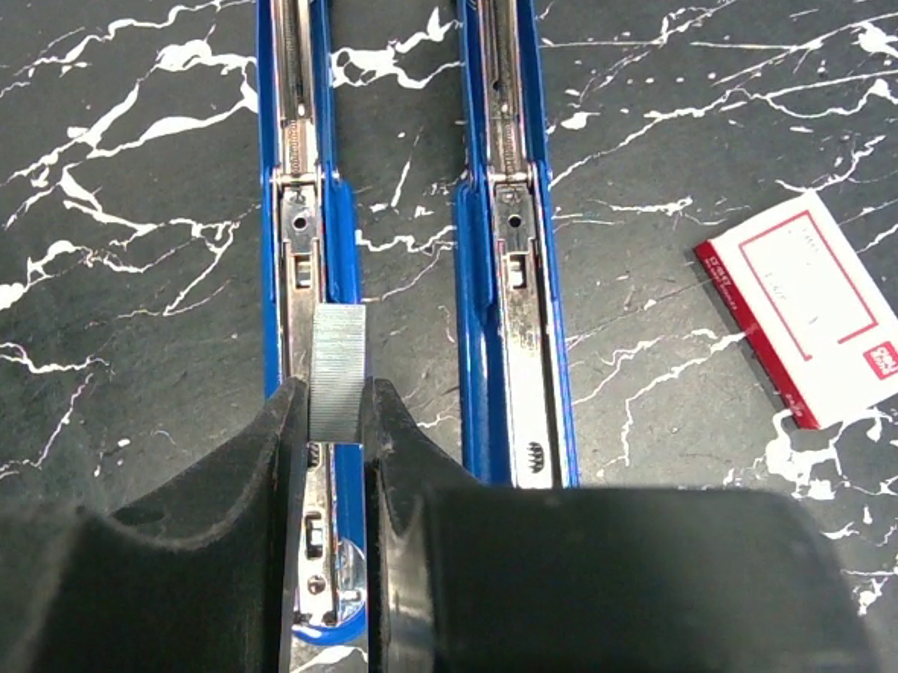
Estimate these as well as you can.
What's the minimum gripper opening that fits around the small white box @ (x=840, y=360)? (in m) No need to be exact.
0.04 meters

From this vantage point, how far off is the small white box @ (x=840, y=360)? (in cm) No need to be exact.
Around 21 centimeters.

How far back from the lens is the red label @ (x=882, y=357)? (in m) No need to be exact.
That's 0.20 meters.

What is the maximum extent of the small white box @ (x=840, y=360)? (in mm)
Roughly 67 millimeters at its longest.

